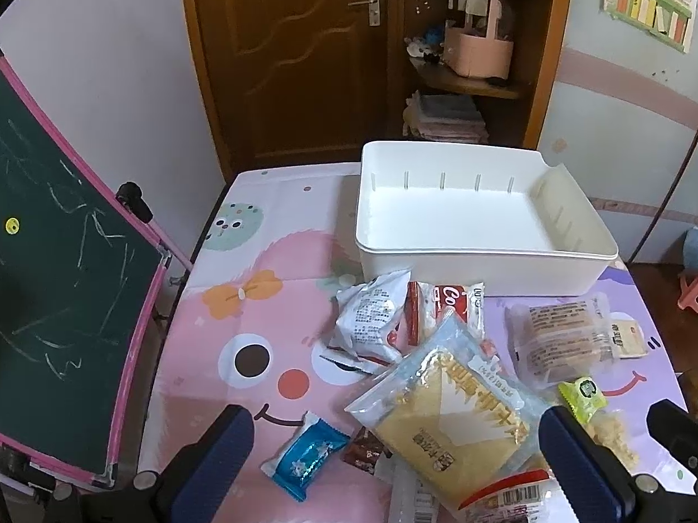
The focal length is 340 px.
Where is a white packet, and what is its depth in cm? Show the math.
Pixel: (371, 309)
Endpoints: (339, 310), (400, 317)
Apparent size = √((400 - 339)² + (317 - 310)²) = 61 px
Actual size ≈ 5.9 cm
Depth = focal length · actual size / apparent size = 340 · 5.9 / 61 = 32.9 cm
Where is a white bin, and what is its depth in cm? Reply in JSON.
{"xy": [448, 211], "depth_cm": 50.4}
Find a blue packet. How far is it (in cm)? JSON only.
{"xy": [293, 468], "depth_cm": 27.0}
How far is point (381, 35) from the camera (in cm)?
108.0
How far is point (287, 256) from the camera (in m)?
0.45
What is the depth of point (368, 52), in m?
1.14
